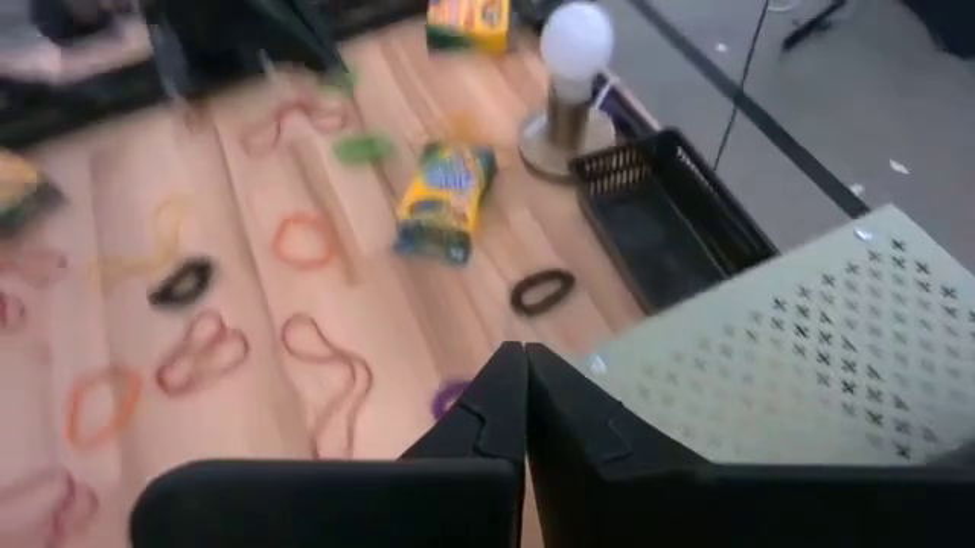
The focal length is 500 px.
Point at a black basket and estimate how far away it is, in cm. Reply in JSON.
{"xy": [681, 238], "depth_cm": 45.0}
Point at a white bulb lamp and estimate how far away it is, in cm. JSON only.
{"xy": [567, 131], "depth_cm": 46.6}
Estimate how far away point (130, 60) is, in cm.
59.1
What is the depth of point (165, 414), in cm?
39.5
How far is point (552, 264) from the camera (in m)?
0.45
